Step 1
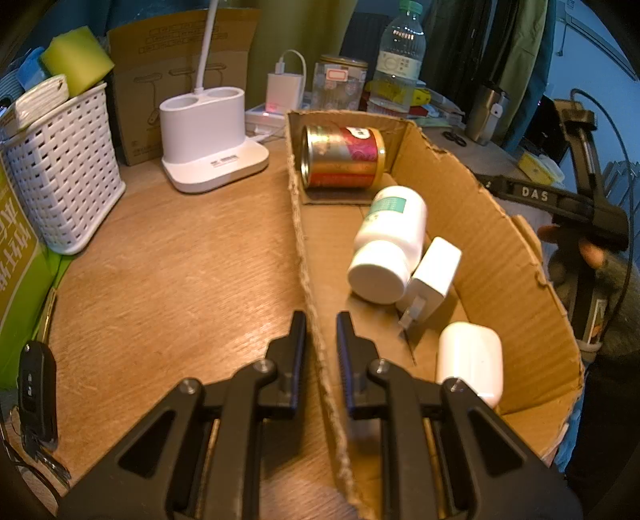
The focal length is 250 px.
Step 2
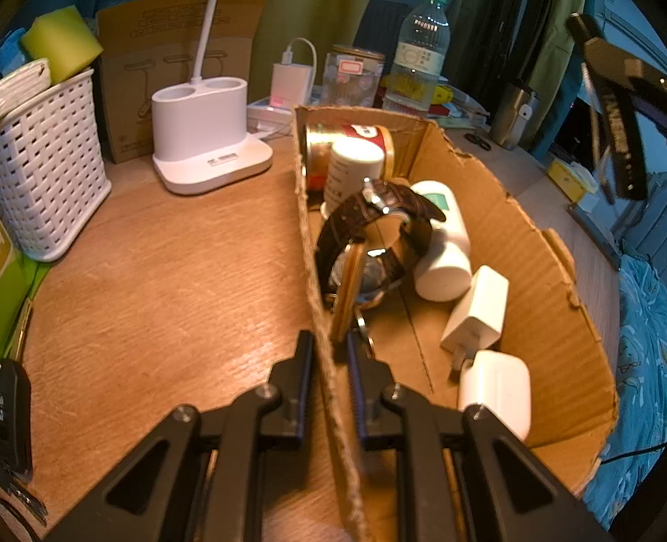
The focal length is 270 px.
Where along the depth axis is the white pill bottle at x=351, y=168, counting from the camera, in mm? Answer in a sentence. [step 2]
The distance between the lens and the white pill bottle at x=351, y=168 is 140 mm.
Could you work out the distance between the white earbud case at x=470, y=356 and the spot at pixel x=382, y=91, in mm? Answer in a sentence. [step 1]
Taking depth into account, the white earbud case at x=470, y=356 and the spot at pixel x=382, y=91 are 338 mm apart.
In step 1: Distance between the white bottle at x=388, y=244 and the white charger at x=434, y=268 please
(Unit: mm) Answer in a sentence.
The real-world distance between the white bottle at x=388, y=244 and the white charger at x=434, y=268 is approximately 29 mm.
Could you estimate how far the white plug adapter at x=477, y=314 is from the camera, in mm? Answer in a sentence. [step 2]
Measured from the camera, the white plug adapter at x=477, y=314 is 117 mm away.
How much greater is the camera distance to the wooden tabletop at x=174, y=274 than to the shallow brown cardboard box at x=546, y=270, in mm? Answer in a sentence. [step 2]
The wooden tabletop at x=174, y=274 is farther from the camera than the shallow brown cardboard box at x=546, y=270 by 26 mm.
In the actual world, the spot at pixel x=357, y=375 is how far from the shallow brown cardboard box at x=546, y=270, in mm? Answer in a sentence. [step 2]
A straight line from the spot at pixel x=357, y=375 to the shallow brown cardboard box at x=546, y=270 would be 116 mm long.
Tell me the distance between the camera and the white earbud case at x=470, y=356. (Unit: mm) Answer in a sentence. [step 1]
The white earbud case at x=470, y=356 is at a depth of 104 mm.
